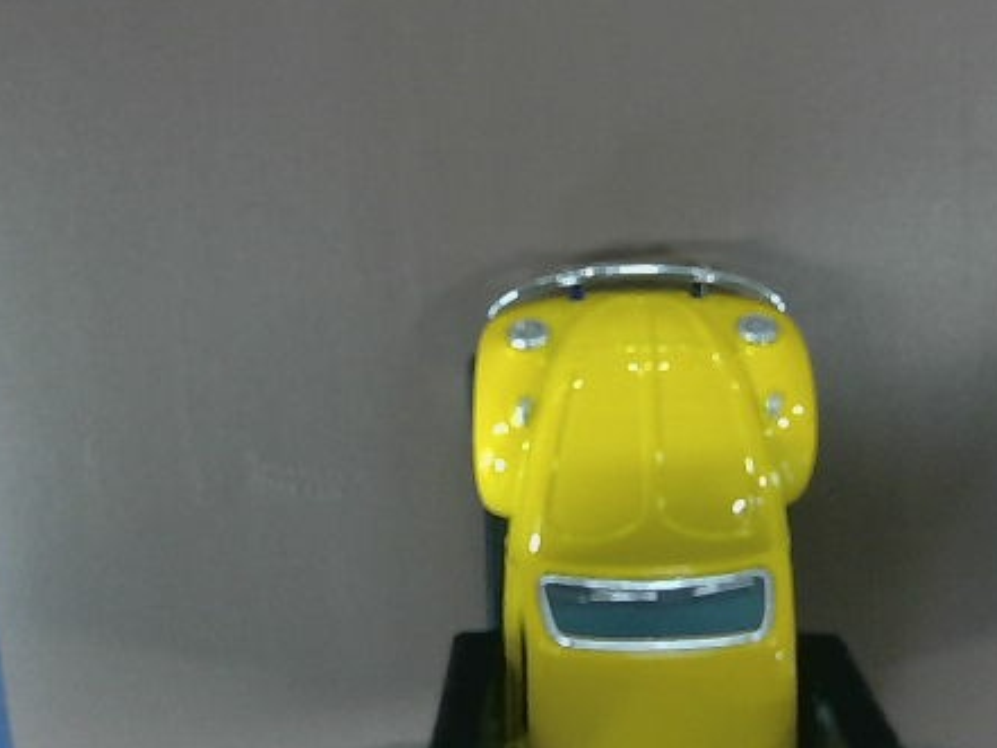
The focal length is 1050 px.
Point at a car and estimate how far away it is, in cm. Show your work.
Position in the image: (640, 389)
Endpoints: (503, 560), (790, 560)
Span in pixels = 790 - 503 = 287 px
Physical span: about 3.9 cm
Depth = focal length * physical span / span in pixels = 1050 * 3.9 / 287 = 14.3 cm
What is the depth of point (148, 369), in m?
0.161
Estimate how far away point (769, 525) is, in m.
0.143
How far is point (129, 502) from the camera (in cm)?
16.4
